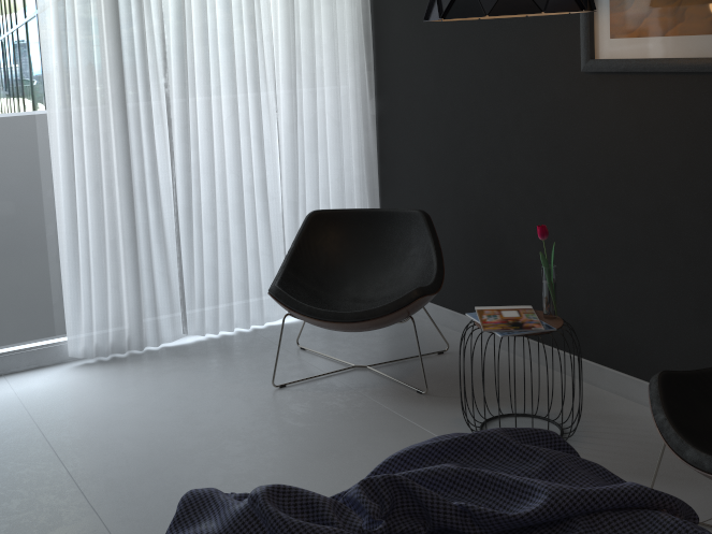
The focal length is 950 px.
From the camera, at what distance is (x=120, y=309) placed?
4730mm

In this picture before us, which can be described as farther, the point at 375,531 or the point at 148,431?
the point at 148,431

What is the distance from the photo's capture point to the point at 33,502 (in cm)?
330

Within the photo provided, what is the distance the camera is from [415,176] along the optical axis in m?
5.10

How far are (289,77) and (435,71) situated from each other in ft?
2.57

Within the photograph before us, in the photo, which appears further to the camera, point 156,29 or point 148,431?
point 156,29

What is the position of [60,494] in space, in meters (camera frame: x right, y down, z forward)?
(-1.03, 0.79, 3.35)

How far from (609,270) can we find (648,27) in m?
1.00

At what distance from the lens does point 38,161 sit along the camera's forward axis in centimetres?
451

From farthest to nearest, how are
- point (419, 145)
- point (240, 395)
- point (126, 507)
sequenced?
point (419, 145) → point (240, 395) → point (126, 507)

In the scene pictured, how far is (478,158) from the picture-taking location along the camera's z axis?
4.62 meters

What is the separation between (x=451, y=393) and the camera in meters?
4.17

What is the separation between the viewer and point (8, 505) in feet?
10.8

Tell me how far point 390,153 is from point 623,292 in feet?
5.67

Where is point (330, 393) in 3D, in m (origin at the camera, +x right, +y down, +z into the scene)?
(-0.12, 0.55, 4.21)

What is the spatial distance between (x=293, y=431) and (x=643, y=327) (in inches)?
57.1

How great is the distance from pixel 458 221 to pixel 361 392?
111cm

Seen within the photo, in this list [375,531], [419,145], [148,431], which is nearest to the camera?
[375,531]

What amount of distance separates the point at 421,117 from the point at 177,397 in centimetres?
191

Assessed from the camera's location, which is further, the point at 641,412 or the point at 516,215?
the point at 516,215

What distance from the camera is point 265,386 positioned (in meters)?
4.32

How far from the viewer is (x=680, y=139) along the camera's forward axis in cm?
359

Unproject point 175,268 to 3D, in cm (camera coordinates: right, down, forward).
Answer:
(-93, 1, 487)
